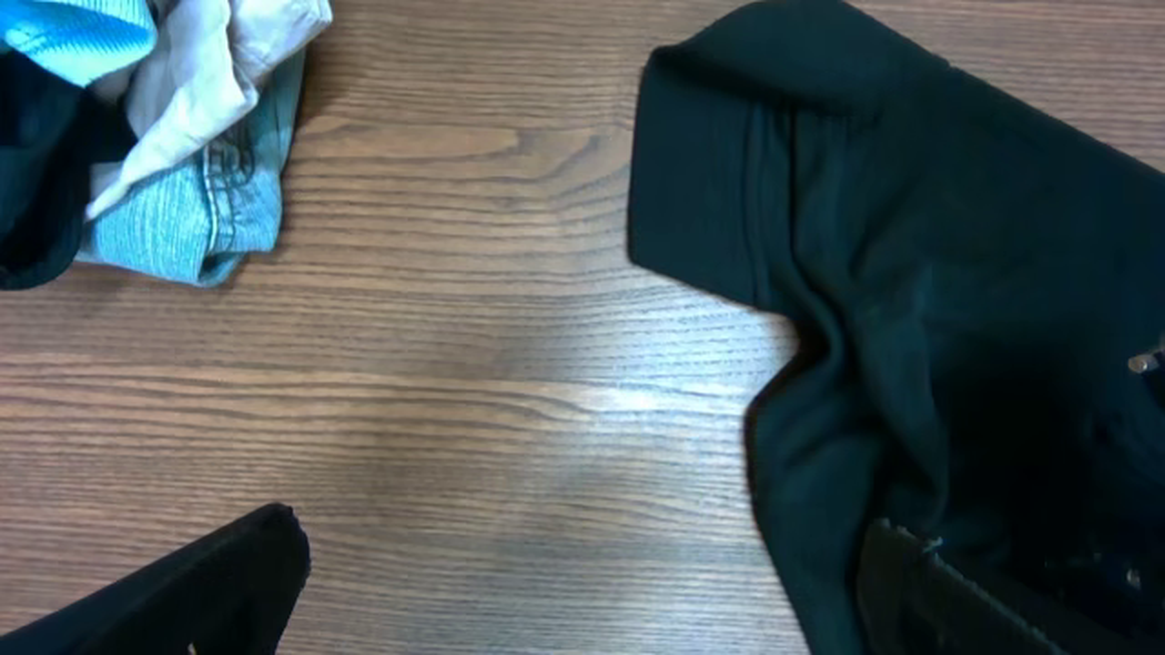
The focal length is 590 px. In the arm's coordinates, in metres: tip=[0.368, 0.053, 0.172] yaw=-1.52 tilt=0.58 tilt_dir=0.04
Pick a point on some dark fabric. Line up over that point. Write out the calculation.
Dark fabric: pixel (863, 197)
Going straight down, the gripper lands at: (577, 451)
Error right in the image ≈ 0.136 m
Error up in the image ≈ 0.122 m
Image right, in the arm's axes = (cos(yaw), sin(yaw)) = (cos(-1.52), sin(-1.52)) = (0.051, -0.999)
Image up, in the arm's axes = (-sin(yaw), cos(yaw)) = (0.999, 0.051)
Move = error right × image right + error up × image up = 0.136 × (0.051, -0.999) + 0.122 × (0.999, 0.051) = (0.129, -0.130) m
Goal = tip + move = (0.368, 0.053) + (0.129, -0.130) = (0.497, -0.077) m
Distance to move = √(0.129² + (-0.130)²) = 0.183 m
Lined up before the move (within 0.02 m)? 0.183 ≥ 0.02, so no
